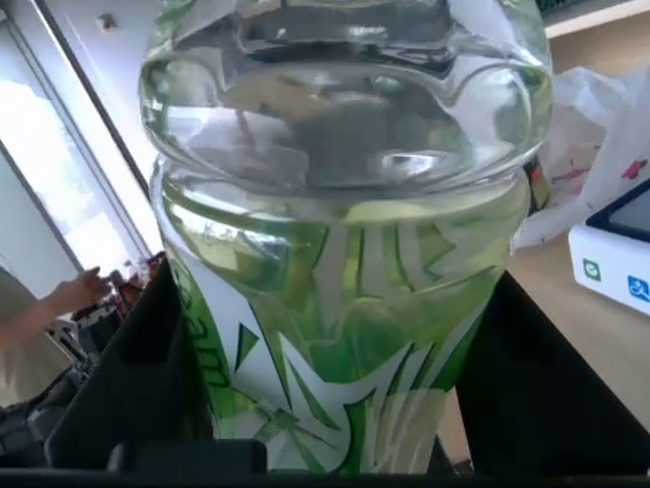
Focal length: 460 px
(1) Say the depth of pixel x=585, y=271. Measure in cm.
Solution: 41.0 cm.
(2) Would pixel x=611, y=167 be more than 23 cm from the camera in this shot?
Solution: Yes.
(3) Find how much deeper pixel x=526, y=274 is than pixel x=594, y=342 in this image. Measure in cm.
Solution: 12.9 cm.
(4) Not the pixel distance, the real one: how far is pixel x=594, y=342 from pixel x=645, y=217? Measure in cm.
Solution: 10.4 cm.
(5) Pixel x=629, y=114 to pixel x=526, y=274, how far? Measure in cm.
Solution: 19.9 cm.
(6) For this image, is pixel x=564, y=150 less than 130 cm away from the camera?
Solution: Yes.
